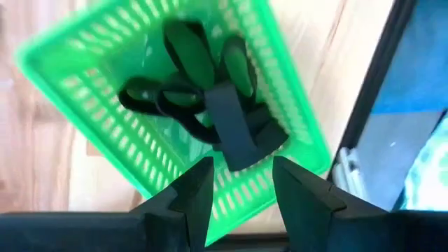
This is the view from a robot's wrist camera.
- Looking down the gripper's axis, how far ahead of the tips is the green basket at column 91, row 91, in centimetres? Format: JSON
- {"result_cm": 3.2}
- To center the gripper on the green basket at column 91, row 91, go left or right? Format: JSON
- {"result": "left"}
